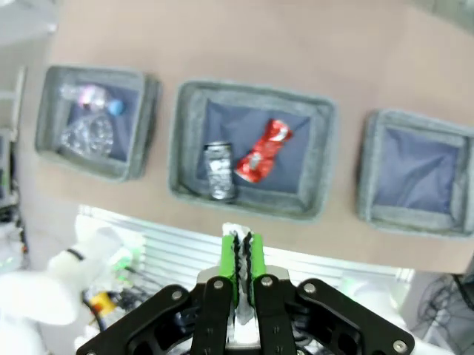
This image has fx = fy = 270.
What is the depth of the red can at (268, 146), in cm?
48.4
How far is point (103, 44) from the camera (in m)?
0.535
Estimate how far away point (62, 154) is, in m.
0.574
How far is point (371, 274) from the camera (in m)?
0.685
